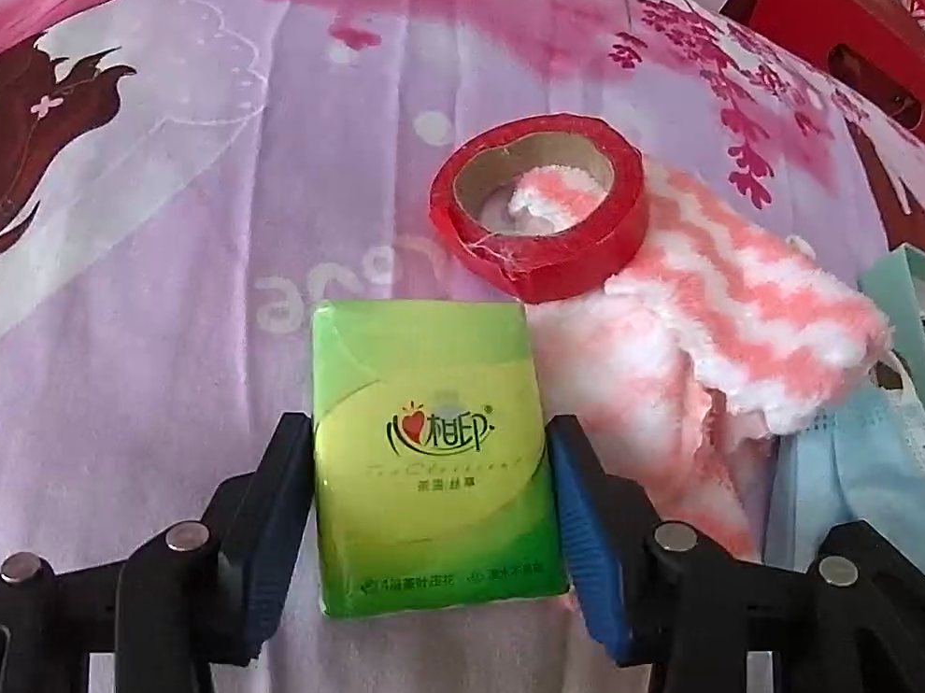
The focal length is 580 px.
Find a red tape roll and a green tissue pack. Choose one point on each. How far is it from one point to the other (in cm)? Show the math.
Red tape roll: at (575, 261), depth ≈ 12.8 cm
Green tissue pack: at (429, 439), depth ≈ 10.3 cm
Offset in the image plane ≈ 4.7 cm
Depth offset = 12.8 - 10.3 = 2.5 cm
Total distance = sqrt(offset in the image plane^2 + depth offset^2) = sqrt(4.7^2 + 2.5^2) = 5.3 cm
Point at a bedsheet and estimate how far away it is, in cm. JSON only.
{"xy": [40, 152], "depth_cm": 13.5}
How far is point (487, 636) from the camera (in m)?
0.106
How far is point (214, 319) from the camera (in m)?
0.126
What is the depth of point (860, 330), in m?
0.088
